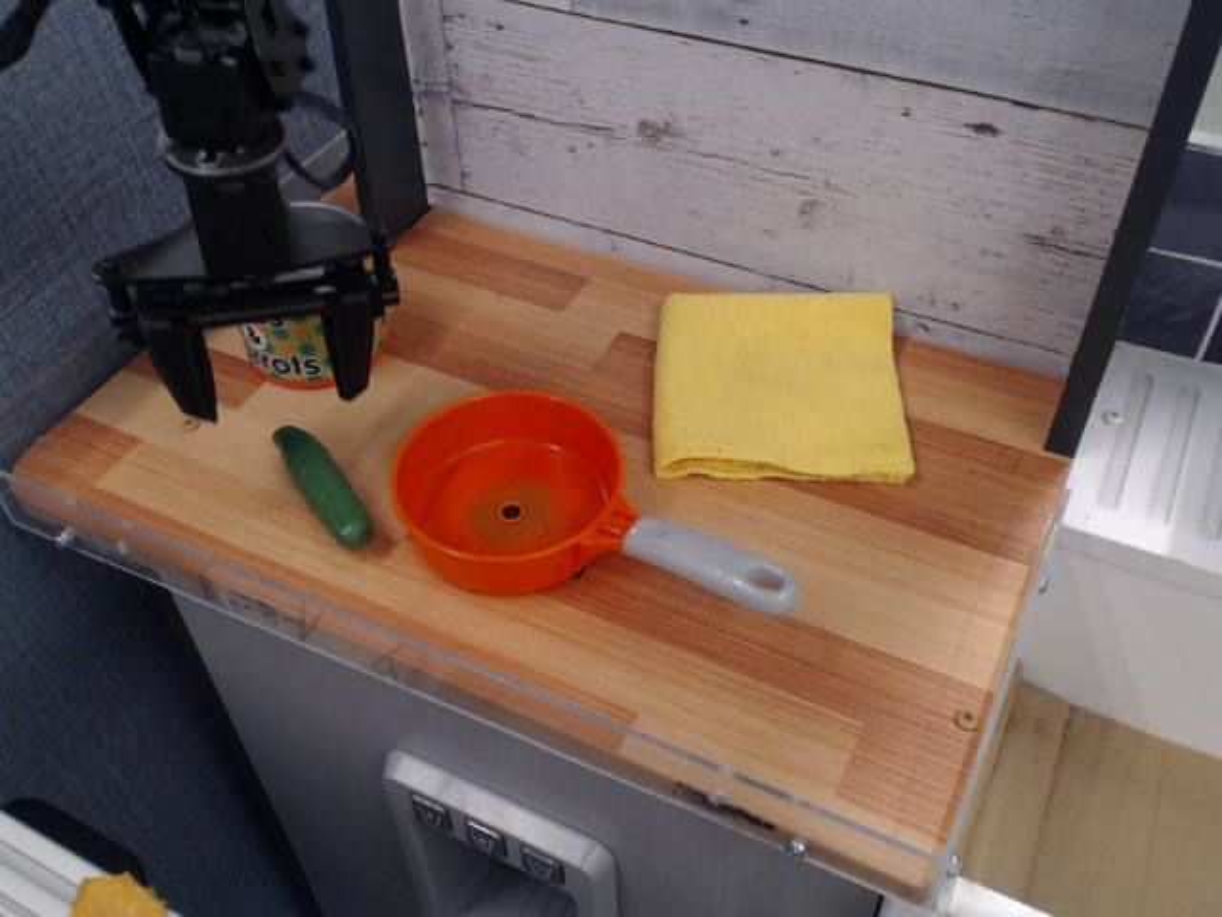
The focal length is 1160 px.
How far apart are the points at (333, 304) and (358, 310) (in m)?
0.009
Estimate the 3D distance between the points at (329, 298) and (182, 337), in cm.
5.3
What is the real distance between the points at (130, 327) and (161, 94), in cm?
9.1
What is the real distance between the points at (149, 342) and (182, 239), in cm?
3.9
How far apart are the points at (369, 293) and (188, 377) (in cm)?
7.2
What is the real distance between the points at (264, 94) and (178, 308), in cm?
8.9
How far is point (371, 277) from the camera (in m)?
0.431
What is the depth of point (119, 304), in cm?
40.6
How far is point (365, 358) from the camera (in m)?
0.438
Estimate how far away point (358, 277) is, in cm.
42.2
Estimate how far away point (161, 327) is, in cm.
40.4
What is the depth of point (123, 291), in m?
0.403
